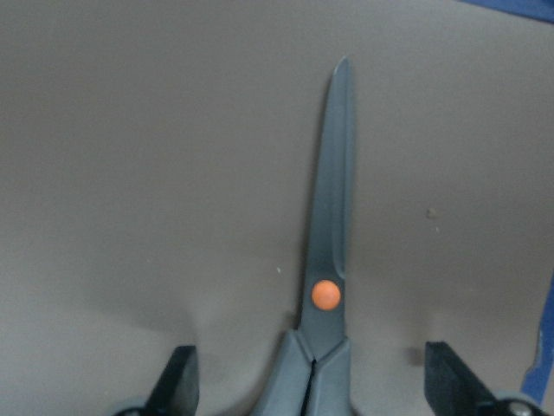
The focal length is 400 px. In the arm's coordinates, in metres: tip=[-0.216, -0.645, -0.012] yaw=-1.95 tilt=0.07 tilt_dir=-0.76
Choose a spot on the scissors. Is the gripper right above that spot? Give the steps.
Scissors: pixel (328, 250)
Spot straight below the gripper: (308, 354)
Error right in the picture ≈ 0.006 m
Error up in the picture ≈ 0.043 m
Picture right, in the arm's axes = (cos(yaw), sin(yaw)) = (cos(-1.95), sin(-1.95)) = (-0.370, -0.929)
Picture up, in the arm's axes = (-sin(yaw), cos(yaw)) = (0.929, -0.370)
Move = error right × picture right + error up × picture up = 0.006 × (-0.370, -0.929) + 0.043 × (0.929, -0.370) = (0.038, -0.021) m
Target = tip + move = (-0.216, -0.645) + (0.038, -0.021) = (-0.178, -0.666) m
Length of the move = √(0.038² + (-0.021)²) = 0.043 m
Lined up (within 0.02 m)? 0.043 ≥ 0.02, so no
